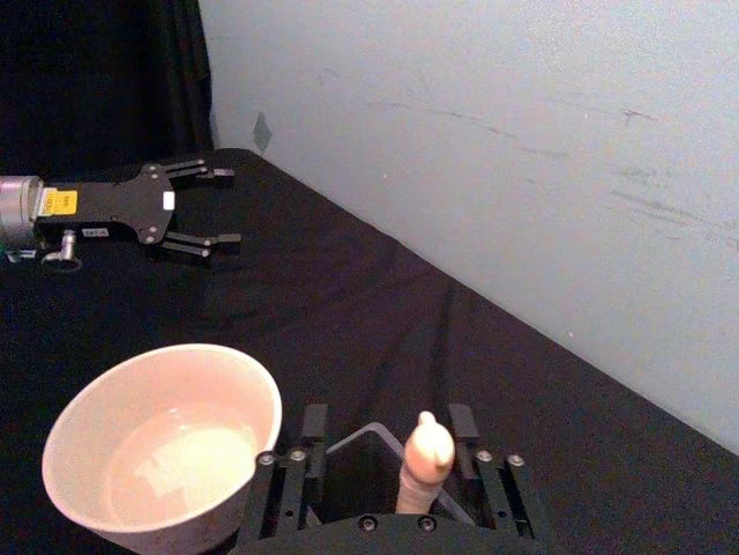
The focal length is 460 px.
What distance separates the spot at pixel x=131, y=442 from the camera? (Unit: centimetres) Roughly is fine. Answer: approx. 31 centimetres
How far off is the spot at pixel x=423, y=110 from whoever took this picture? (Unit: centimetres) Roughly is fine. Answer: approx. 50 centimetres
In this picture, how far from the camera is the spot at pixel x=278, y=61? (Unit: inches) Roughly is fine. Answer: approx. 27 inches
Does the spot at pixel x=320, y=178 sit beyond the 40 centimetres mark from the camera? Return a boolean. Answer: true
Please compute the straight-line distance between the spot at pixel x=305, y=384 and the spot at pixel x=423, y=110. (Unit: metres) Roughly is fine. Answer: approx. 0.32 metres
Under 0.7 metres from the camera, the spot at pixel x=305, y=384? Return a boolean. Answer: true
